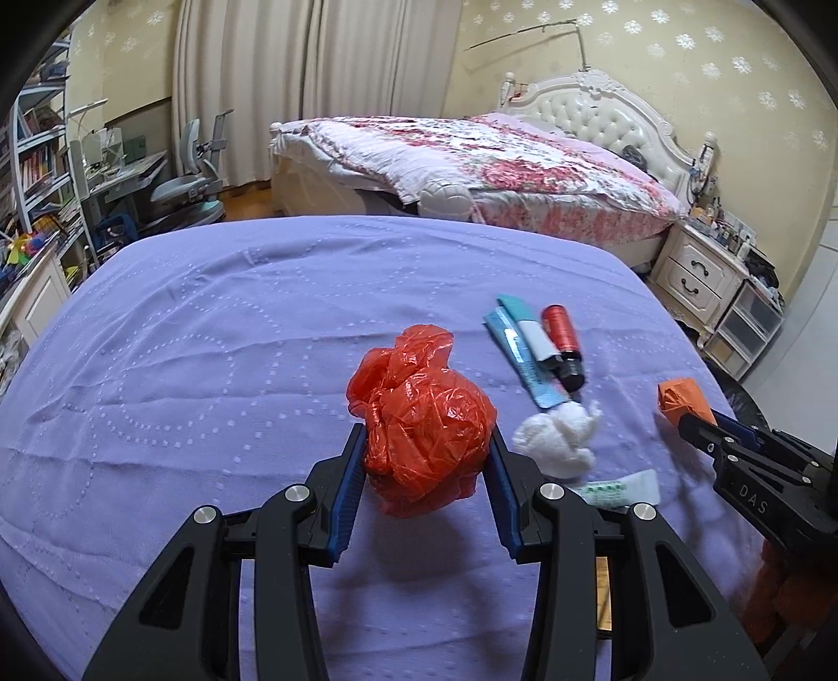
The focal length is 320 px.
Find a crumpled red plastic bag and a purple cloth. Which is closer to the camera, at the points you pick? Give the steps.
Crumpled red plastic bag: at (423, 413), depth ≈ 10.3 cm
Purple cloth: at (210, 341), depth ≈ 19.9 cm
Comparison: 10.3 < 19.9
Closer: crumpled red plastic bag
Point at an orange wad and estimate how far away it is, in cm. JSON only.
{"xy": [680, 396], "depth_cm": 16.8}
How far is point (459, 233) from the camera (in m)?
0.355
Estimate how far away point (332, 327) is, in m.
0.223
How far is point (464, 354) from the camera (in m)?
0.218
